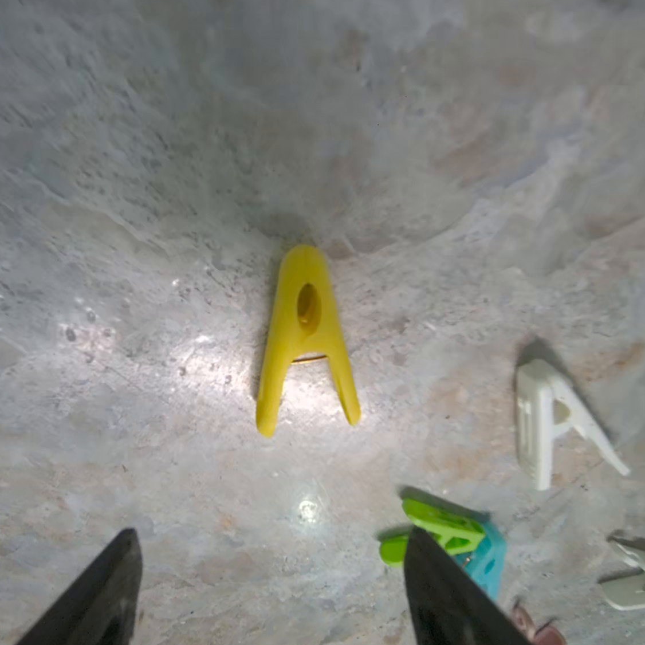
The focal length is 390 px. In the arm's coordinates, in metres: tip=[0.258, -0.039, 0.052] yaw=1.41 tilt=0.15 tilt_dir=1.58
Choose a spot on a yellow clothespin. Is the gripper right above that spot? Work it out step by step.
Yellow clothespin: at (304, 329)
Spot straight below the gripper: (254, 428)
Gap right in the picture ~ 0.015 m
Gap up in the picture ~ 0.036 m
Picture right, in the arm's axes = (cos(yaw), sin(yaw)) = (cos(1.41), sin(1.41)) = (0.160, 0.987)
Picture up, in the arm's axes = (-sin(yaw), cos(yaw)) = (-0.987, 0.160)
Move = gap right * picture right + gap up * picture up = 0.015 * (0.160, 0.987) + 0.036 * (-0.987, 0.160) = (-0.033, 0.021) m
Target = tip + move = (0.258, -0.039) + (-0.033, 0.021) = (0.225, -0.018) m
Length of the move = sqrt((-0.033)**2 + 0.021**2) = 0.039 m
Lined up (within 0.02 m)? 0.039 >= 0.02, so no
